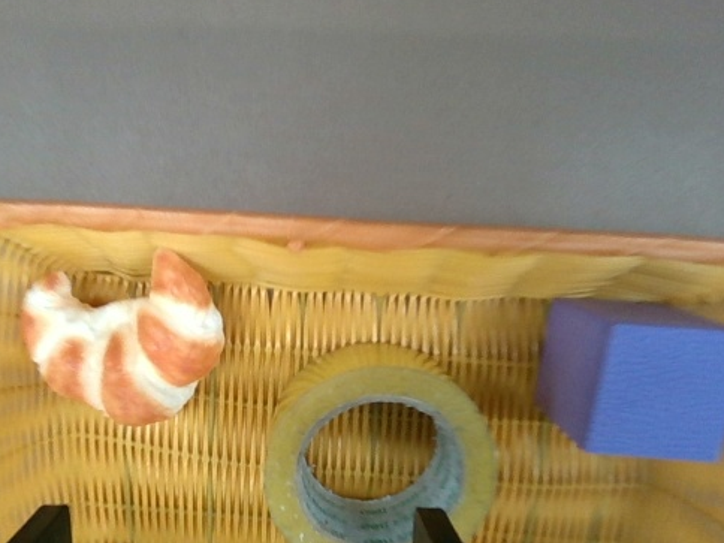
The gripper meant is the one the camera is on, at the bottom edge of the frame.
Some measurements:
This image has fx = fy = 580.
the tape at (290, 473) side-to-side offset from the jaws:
Right by 1.6 centimetres.
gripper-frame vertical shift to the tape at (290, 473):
Down by 2.1 centimetres.
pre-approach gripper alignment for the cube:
Right by 17.0 centimetres, then up by 3.0 centimetres.
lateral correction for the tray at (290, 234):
Right.
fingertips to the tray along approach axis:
9.7 centimetres.
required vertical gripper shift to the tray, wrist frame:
Up by 9.2 centimetres.
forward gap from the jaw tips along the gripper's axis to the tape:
11.6 centimetres.
